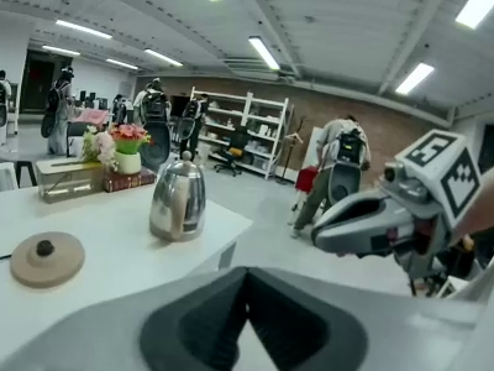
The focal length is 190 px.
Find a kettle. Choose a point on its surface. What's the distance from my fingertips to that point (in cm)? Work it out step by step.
Where the fingertips would meet: pixel (252, 263), depth: about 11.0 cm
Kettle: pixel (178, 200), depth: about 41.7 cm
Ahead = object depth - fingertip depth = 41.7 - 11.0 = 30.7 cm
Right of the fingertips: about -15.0 cm
Down from the fingertips: about -0.1 cm
Total distance = sqrt(ahead^2 + right^2 + down^2) = sqrt(30.7^2 + (-15.0)^2 + (-0.1)^2) = 34.2 cm
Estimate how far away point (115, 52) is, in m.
4.473
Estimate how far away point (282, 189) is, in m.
4.118
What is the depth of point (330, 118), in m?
4.105
